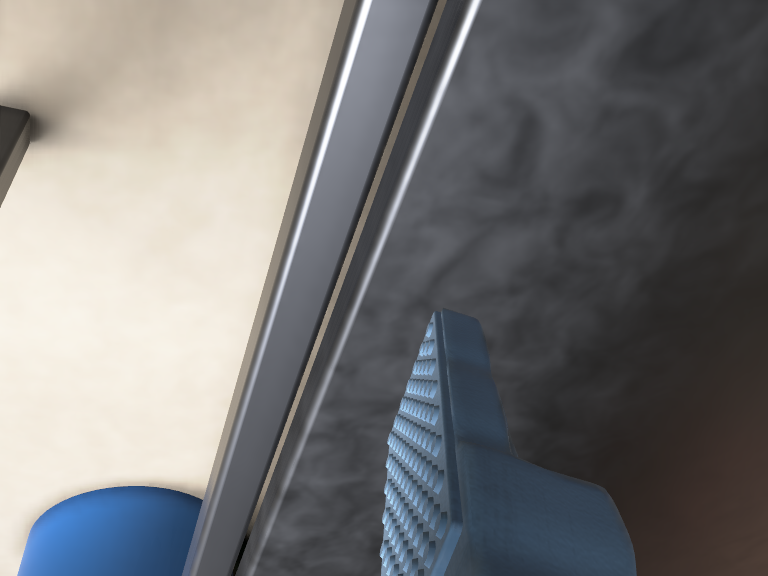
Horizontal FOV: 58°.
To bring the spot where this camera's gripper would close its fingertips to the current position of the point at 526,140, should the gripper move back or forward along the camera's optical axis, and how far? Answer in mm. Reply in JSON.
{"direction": "forward", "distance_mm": 399}

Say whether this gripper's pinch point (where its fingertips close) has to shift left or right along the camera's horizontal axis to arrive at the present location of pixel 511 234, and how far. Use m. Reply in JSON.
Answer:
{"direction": "right", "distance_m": 0.105}

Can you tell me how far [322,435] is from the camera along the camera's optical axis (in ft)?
2.411

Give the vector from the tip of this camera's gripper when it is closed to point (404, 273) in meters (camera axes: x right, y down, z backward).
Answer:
(0.013, -0.030, -0.466)

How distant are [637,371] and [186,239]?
63.2 centimetres

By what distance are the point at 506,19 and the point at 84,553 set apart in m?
1.167

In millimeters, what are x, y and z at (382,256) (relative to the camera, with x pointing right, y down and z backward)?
(-1, -27, -593)

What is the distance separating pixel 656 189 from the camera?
59.5 cm

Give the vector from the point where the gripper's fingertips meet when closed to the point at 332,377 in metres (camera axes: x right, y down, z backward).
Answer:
(-0.055, 0.070, -0.537)

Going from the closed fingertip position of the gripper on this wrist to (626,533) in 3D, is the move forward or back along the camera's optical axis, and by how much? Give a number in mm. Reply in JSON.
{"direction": "back", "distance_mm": 64}

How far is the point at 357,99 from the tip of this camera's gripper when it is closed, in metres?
0.442

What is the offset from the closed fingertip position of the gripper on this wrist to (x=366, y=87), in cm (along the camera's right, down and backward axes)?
(-1.9, -17.5, -40.3)

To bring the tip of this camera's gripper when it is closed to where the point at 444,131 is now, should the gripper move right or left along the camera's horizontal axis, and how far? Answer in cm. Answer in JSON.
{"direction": "right", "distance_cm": 4.1}

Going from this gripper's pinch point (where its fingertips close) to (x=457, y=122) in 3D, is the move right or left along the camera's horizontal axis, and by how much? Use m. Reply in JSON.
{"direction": "right", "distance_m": 0.050}

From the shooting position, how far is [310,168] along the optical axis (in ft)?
1.934

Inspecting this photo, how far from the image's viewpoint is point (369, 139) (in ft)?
1.889

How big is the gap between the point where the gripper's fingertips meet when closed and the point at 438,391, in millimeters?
37

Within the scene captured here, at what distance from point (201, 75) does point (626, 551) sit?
0.865m

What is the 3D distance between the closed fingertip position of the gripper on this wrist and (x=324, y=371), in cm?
54.4

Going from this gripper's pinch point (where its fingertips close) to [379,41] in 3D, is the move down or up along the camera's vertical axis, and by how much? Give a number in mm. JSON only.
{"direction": "up", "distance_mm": 204}
